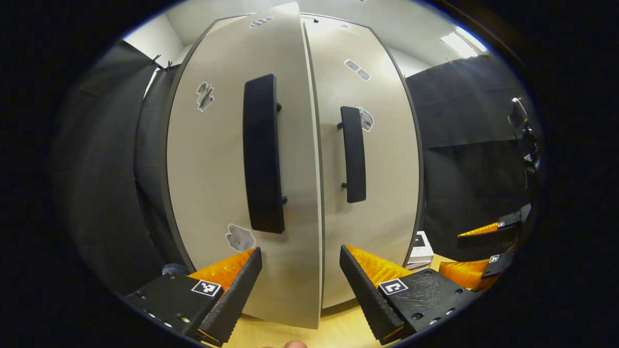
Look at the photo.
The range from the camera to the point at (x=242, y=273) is 9 cm.
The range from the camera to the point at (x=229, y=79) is 14 cm.
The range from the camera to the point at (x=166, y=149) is 18 cm.
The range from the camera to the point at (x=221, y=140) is 15 cm.
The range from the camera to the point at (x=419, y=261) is 40 cm.
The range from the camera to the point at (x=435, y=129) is 82 cm.
